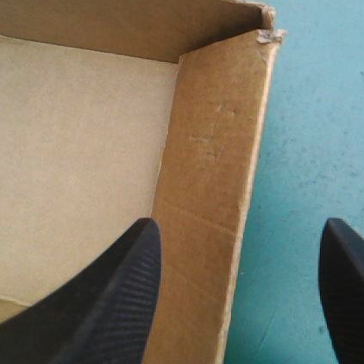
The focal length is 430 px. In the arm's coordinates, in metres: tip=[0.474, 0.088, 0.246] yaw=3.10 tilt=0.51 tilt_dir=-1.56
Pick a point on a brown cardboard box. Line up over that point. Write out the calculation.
Brown cardboard box: at (71, 149)
Spot straight below the gripper: (240, 221)
Gap right in the picture ≈ -0.111 m
Gap up in the picture ≈ 0.044 m
Picture right, in the arm's axes = (cos(yaw), sin(yaw)) = (cos(3.10), sin(3.10)) = (-0.999, 0.042)
Picture up, in the arm's axes = (-sin(yaw), cos(yaw)) = (-0.042, -0.999)
Move = gap right × picture right + gap up × picture up = -0.111 × (-0.999, 0.042) + 0.044 × (-0.042, -0.999) = (0.109, -0.049) m
Goal = tip + move = (0.474, 0.088) + (0.109, -0.049) = (0.583, 0.039) m
Distance to move = √(0.109² + (-0.049)²) = 0.120 m
Lined up before moving (within 0.02 m)? 0.120 ≥ 0.02, so no
